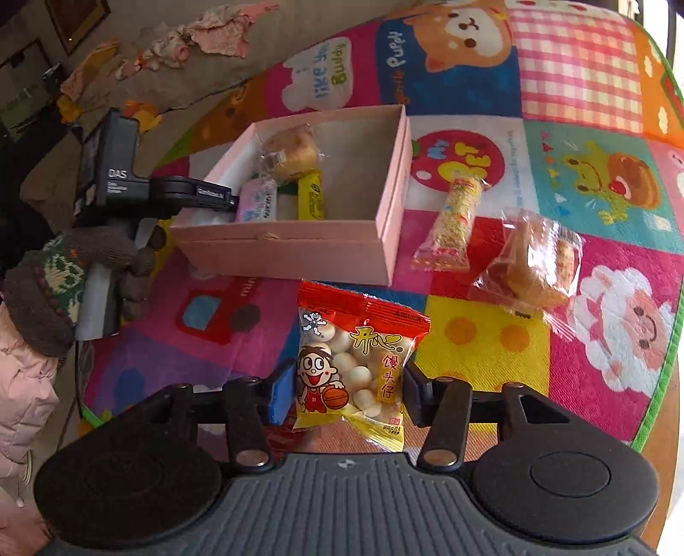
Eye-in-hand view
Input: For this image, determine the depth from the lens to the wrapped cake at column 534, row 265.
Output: About 0.191 meters from the camera.
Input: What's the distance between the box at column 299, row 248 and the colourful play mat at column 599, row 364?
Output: Around 0.245 meters, point to point.
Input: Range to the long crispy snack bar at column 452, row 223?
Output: I'd say 0.248 meters.
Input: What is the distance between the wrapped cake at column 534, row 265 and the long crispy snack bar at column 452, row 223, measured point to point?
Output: I get 0.080 meters.
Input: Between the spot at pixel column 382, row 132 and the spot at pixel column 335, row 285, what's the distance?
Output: That's roughly 0.195 meters.
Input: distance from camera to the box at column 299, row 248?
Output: That's 0.240 meters.
